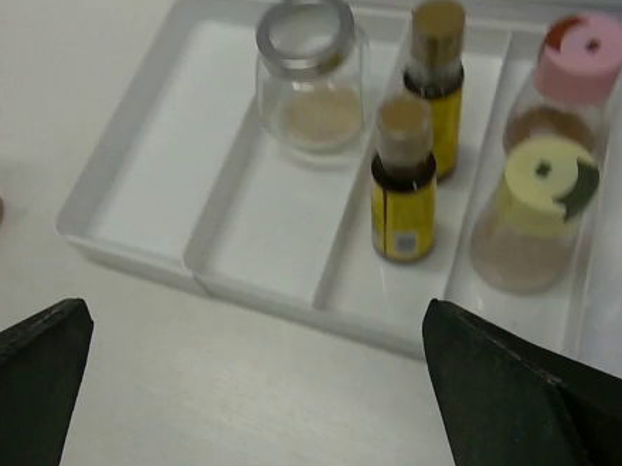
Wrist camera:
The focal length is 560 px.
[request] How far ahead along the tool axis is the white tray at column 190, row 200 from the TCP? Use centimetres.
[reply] 24.8 centimetres.
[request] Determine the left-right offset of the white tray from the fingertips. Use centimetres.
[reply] 5.4 centimetres left.
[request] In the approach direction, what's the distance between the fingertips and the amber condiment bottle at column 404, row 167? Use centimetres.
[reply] 14.4 centimetres.
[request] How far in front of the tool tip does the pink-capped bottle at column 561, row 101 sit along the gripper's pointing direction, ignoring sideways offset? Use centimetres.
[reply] 20.3 centimetres.
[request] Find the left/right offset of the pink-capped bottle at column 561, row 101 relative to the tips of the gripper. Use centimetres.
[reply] 18.8 centimetres right.
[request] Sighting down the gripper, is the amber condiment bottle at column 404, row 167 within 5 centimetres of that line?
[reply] No.
